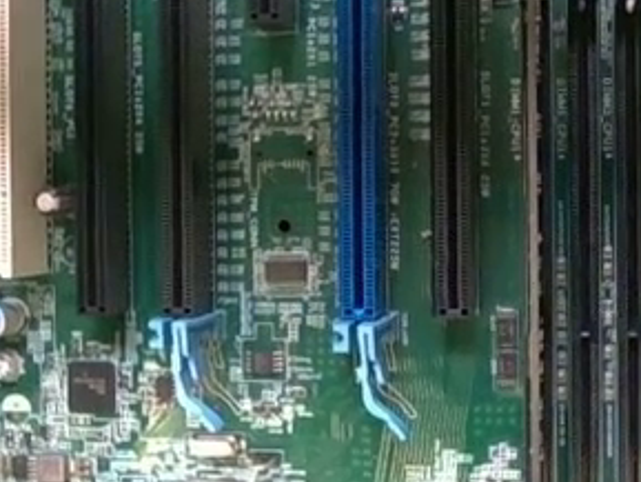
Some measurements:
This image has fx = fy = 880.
Measured from the camera, the motherboard @ 296,214 is 205 mm away.
distance from the motherboard @ 296,214 to the spot at 522,72 is roughly 61 mm
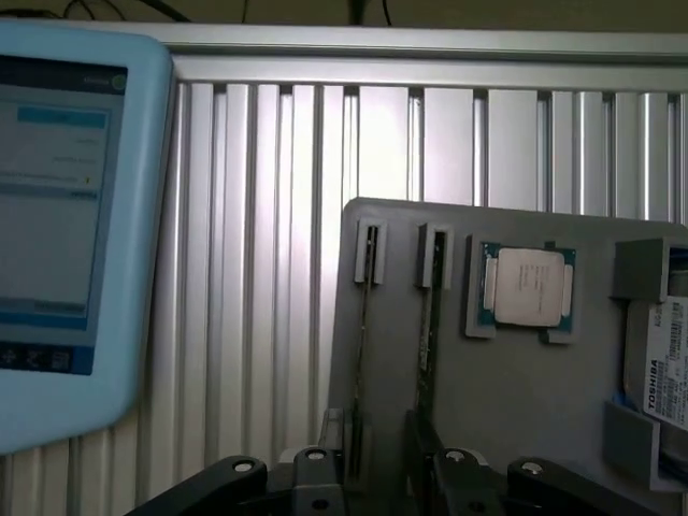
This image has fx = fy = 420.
Measured from the camera, the flat grey plastic parts tray @ 515,409 is 244 mm away.
distance from the ram @ 363,323 to the flat grey plastic parts tray @ 515,409 is roughly 101 mm
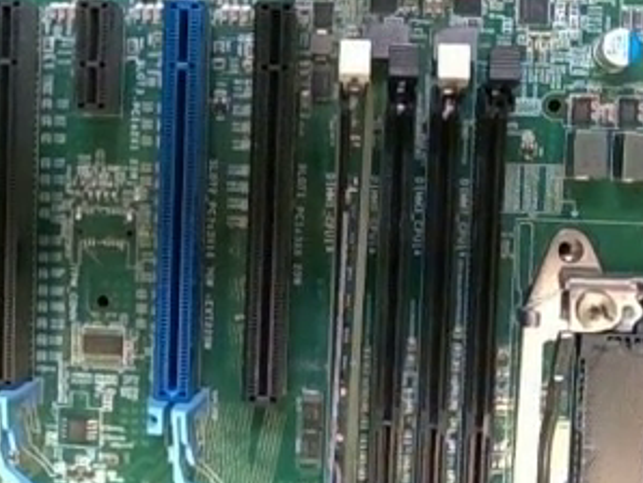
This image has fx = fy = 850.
Measured from the camera, the ram @ 339,475 is 197 mm away.
distance from the spot at 247,365 to the motherboard @ 104,300 is roughly 38 mm
